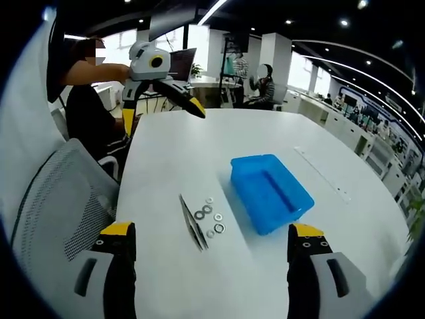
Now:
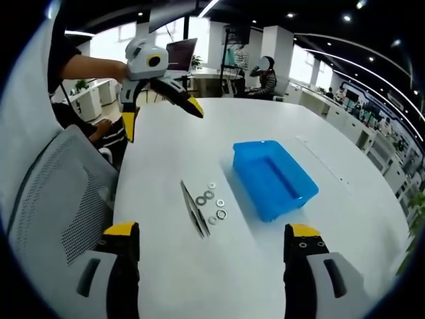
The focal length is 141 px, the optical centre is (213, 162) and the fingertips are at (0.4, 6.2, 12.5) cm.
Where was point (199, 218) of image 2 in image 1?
[198, 232]
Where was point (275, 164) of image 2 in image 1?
[273, 177]
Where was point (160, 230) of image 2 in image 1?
[159, 242]
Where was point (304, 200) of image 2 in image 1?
[300, 213]
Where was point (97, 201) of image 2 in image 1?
[100, 213]
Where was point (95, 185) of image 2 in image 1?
[97, 196]
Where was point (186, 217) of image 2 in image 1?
[184, 231]
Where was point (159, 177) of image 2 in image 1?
[159, 191]
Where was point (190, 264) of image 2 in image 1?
[189, 275]
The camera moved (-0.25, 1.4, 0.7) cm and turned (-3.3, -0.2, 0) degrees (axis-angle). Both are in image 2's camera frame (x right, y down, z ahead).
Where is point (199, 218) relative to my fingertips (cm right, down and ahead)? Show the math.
Match in image 1: (198, 232)
Lens distortion: small
Without the rotation = (198, 232) rotated by (3.3, 0.2, 0) degrees = (199, 222)
Shift in y = 222 - 218 = 4 px, too small to triangulate
Depth by eye ~ 21.5 cm
Right of the camera ~ -2.1 cm
Down from the camera ~ 9.1 cm
From the fingertips = (right, down, depth) - fingertips = (-2.1, 9.1, 21.5) - (0.4, 6.2, 12.5) = (-2.5, 2.9, 9.0) cm
If I closed now, would that point be between the fingertips? no
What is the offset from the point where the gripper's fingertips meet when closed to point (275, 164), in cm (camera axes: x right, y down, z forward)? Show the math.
Match in image 1: (273, 177)
Lens distortion: small
Without the rotation = (273, 177) rotated by (3.3, 0.2, 0) degrees = (273, 169)
Shift in y = 169 - 164 = 5 px, too small to triangulate
Depth by eye ~ 32.0 cm
Right of the camera ~ 15.4 cm
Down from the camera ~ 0.5 cm
From the fingertips = (right, down, depth) - fingertips = (15.4, 0.5, 32.0) - (0.4, 6.2, 12.5) = (15.0, -5.7, 19.5) cm
If I closed now, would that point be between the fingertips? no
